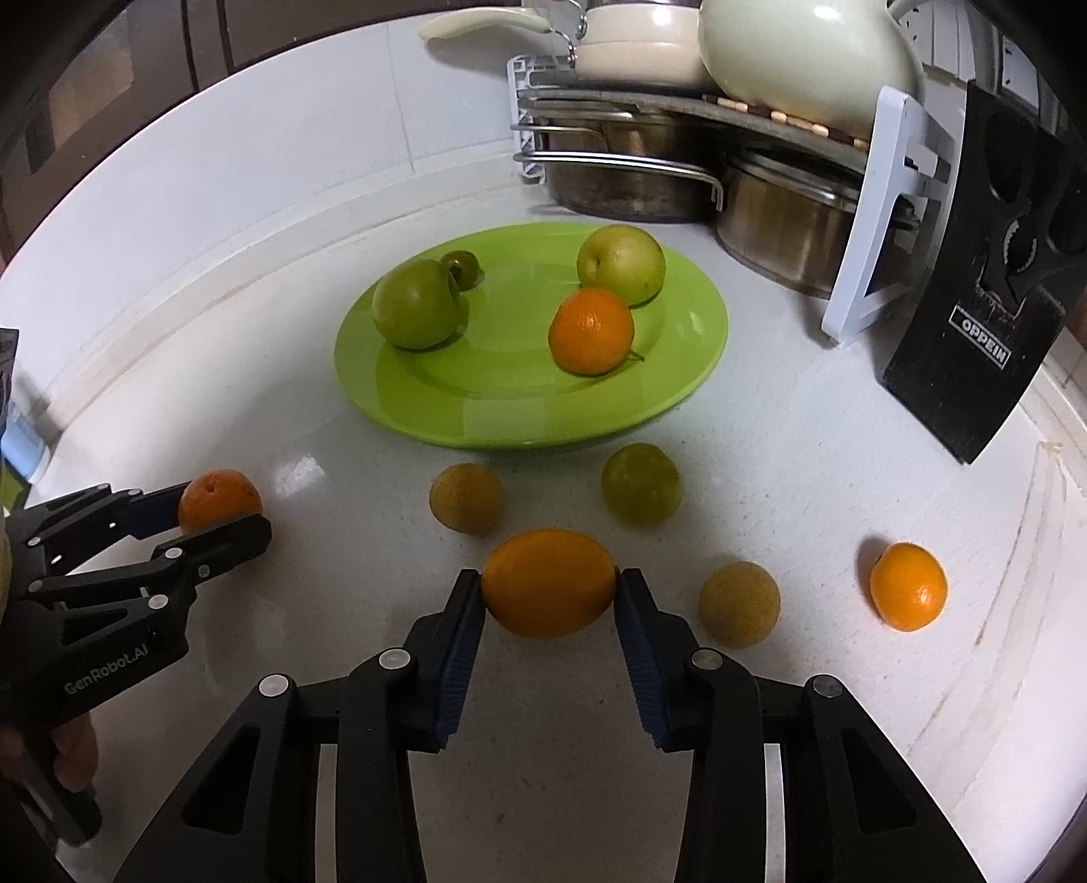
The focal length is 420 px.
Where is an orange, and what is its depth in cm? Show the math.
Position in the image: (549, 581)
Endpoints: (482, 583), (615, 583)
Size in the image = 615 - 482 = 133 px
True size: about 3.7 cm
Distance = focal length * true size / size in the image = 420 * 3.7 / 133 = 11.7 cm
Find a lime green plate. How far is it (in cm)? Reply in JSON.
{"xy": [492, 388], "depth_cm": 19.6}
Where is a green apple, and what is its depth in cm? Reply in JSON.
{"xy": [620, 259], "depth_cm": 20.1}
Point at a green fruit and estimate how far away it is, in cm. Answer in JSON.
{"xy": [416, 299], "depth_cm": 18.8}
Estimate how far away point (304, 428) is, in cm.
19.8
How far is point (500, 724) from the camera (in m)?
0.114
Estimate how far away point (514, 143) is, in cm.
39.1
